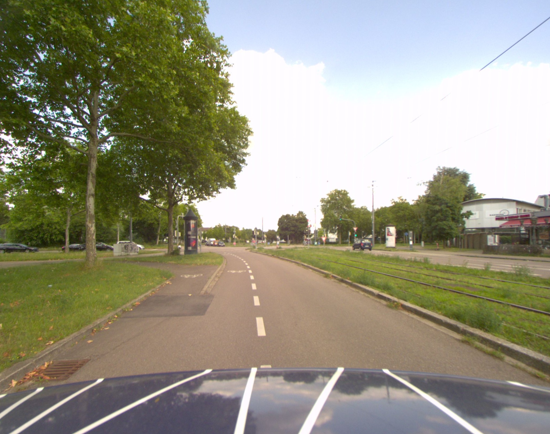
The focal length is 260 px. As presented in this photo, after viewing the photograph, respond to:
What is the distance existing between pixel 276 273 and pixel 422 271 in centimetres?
733

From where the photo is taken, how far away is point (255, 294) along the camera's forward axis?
304 inches

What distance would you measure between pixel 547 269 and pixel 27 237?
2711 inches

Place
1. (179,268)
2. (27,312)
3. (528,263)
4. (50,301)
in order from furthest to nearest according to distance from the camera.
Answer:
(528,263)
(179,268)
(50,301)
(27,312)

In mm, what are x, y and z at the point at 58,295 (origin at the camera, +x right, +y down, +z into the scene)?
(-5760, 2077, 6168)

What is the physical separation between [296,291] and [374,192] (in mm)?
40790

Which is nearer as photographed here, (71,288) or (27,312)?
(27,312)

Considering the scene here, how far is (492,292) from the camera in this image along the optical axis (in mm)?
8387

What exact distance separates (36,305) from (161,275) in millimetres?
4375

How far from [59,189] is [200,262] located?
944 centimetres

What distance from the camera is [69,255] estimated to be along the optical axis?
83.2 ft

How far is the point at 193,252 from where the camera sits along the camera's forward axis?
2802cm

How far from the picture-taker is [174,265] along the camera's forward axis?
49.5 ft

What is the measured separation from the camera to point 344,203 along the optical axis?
8128 cm

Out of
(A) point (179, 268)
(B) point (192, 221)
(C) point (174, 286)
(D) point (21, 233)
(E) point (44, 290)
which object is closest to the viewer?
(E) point (44, 290)

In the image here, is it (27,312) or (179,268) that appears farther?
(179,268)

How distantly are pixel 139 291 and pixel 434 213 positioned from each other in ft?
134

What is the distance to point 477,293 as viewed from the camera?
318 inches

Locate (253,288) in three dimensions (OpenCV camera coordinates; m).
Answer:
(-0.79, 2.51, 8.68)

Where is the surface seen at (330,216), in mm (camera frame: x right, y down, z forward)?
(16611, 113, 80851)

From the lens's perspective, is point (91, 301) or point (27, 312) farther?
point (91, 301)

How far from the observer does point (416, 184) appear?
45923 millimetres

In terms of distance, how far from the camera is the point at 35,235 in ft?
149
